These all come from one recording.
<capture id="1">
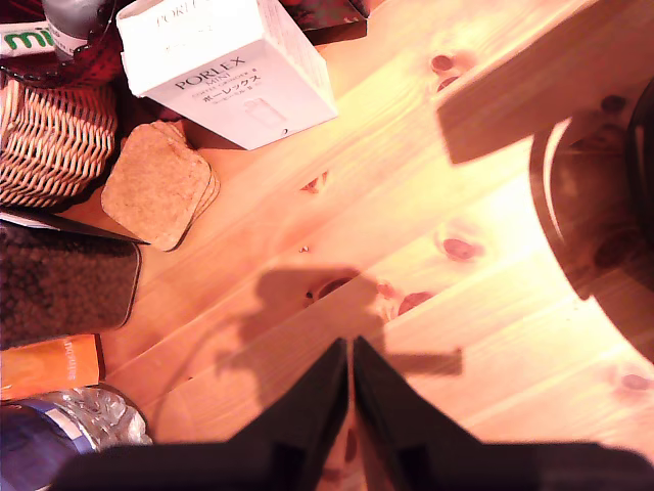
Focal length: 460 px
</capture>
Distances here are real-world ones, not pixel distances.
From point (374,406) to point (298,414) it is 1.5 centimeters.
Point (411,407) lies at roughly 9.0 centimeters from the camera.
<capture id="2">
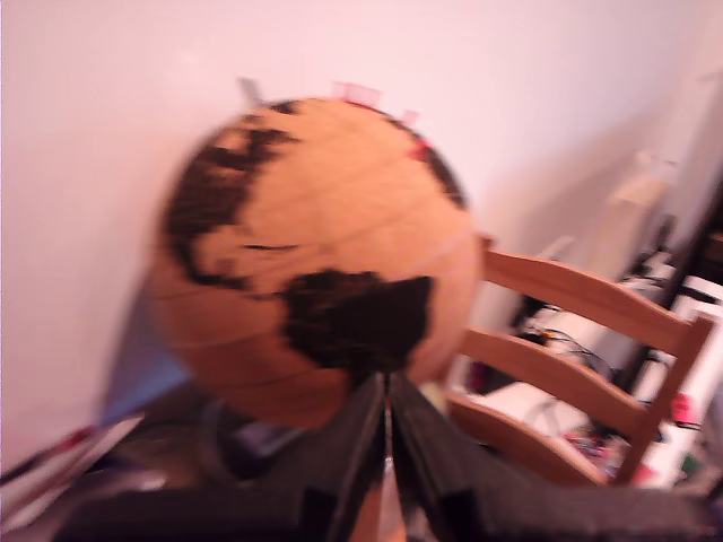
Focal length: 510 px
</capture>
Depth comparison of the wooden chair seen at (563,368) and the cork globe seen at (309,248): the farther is the wooden chair.
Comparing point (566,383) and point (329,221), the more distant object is point (566,383).
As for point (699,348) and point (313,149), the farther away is point (699,348).
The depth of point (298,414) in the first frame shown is 8.8 centimeters.
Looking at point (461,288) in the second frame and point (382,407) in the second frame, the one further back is point (461,288) in the second frame.
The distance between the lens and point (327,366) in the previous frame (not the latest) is 11.0 centimeters.
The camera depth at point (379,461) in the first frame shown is 9.0 centimeters.
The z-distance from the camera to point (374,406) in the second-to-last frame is 9.2 centimeters.
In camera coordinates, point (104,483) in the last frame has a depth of 43.4 centimeters.
